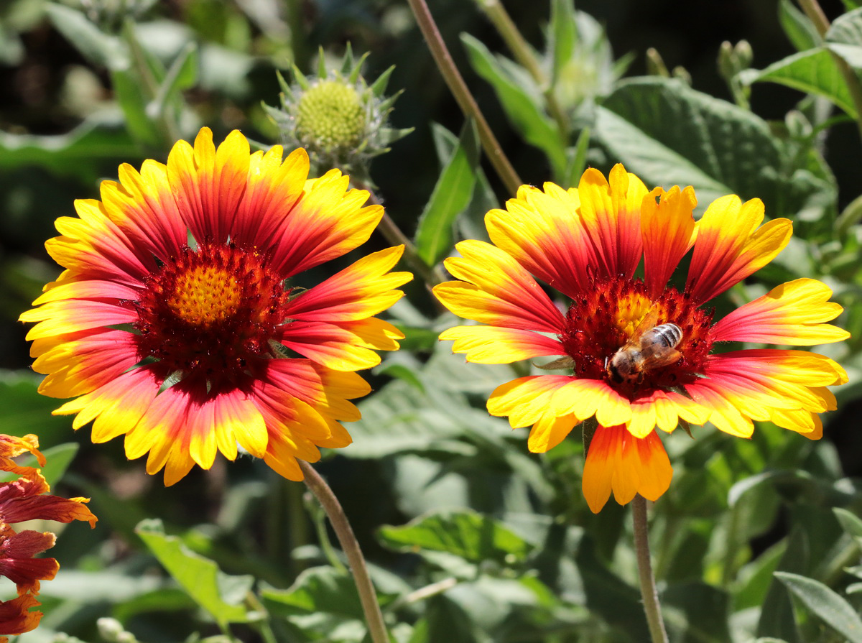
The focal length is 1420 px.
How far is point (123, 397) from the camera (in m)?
0.205
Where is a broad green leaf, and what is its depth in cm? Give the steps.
Location: (706, 147)
Edges: (603, 106), (833, 199)
Size in the image = √((833 - 603)² + (199 - 106)²) = 248 px
Actual size ≈ 4.6 cm
Distance = focal length × actual size / size in the image = 1420 × 4.6 / 248 = 26.3 cm
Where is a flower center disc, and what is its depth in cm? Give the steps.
Location: (210, 311)
Edges: (138, 340), (281, 281)
Size in the image = √((281 - 138)² + (340 - 281)²) = 155 px
Actual size ≈ 2.4 cm
Distance = focal length × actual size / size in the image = 1420 × 2.4 / 155 = 22.0 cm
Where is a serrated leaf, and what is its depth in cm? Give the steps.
Location: (458, 537)
Edges: (379, 530), (531, 546)
Size in the image = √((531 - 379)² + (546 - 530)²) = 153 px
Actual size ≈ 2.8 cm
Distance = focal length × actual size / size in the image = 1420 × 2.8 / 153 = 26.0 cm
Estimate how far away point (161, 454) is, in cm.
19.8
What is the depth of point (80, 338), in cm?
21.2
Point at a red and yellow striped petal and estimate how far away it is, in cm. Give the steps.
Location: (766, 389)
Edges: (690, 394), (845, 380)
Size in the image = √((845 - 690)² + (394 - 380)²) = 156 px
Actual size ≈ 2.2 cm
Distance = focal length × actual size / size in the image = 1420 × 2.2 / 156 = 20.0 cm
